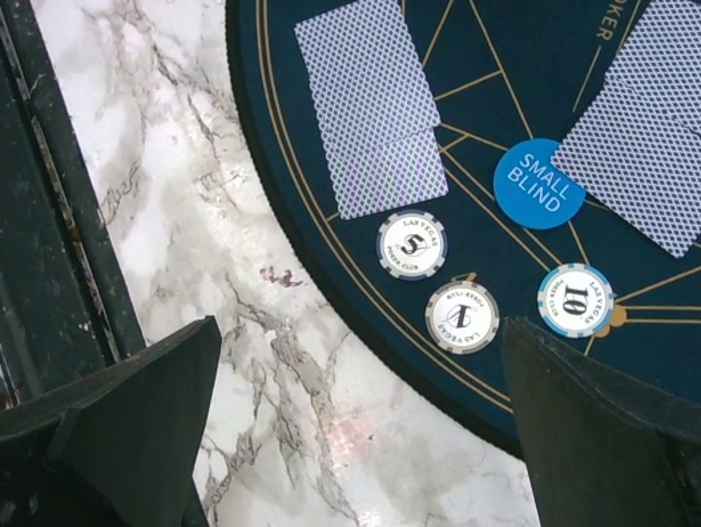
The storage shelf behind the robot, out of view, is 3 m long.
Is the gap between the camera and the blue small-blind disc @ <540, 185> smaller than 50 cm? Yes.
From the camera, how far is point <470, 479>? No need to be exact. Roughly 28 cm from the viewpoint.
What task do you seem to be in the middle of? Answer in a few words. Handling poker chips or cards
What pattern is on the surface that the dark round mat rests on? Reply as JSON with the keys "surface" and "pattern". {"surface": "white tabletop", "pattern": "grey marble veining"}
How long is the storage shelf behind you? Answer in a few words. 3 m long
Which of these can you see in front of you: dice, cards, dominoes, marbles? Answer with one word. Cards
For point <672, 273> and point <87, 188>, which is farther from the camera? It's point <87, 188>.
